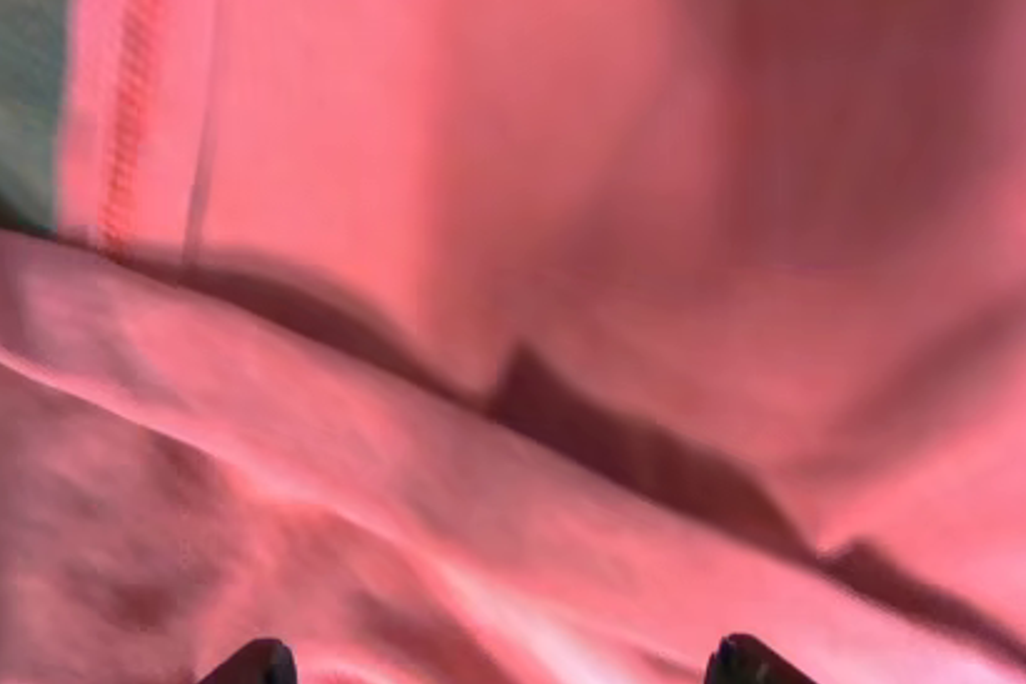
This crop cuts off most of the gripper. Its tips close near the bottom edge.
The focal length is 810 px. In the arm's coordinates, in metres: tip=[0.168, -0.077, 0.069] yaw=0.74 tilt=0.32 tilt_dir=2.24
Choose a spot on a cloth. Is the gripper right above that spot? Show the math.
Cloth: pixel (642, 298)
Spot straight below the gripper: (491, 533)
Gap right in the picture ~ 0.031 m
Gap up in the picture ~ 0.043 m
Picture right, in the arm's axes = (cos(yaw), sin(yaw)) = (cos(0.74), sin(0.74)) = (0.738, 0.674)
Picture up, in the arm's axes = (-sin(yaw), cos(yaw)) = (-0.674, 0.738)
Move = gap right * picture right + gap up * picture up = 0.031 * (0.738, 0.674) + 0.043 * (-0.674, 0.738) = (-0.006, 0.053) m
New position = tip + move = (0.168, -0.077) + (-0.006, 0.053) = (0.162, -0.024) m
Distance to move = sqrt((-0.006)**2 + 0.053**2) = 0.053 m
Lined up (within 0.02 m)? 0.053 >= 0.02, so no
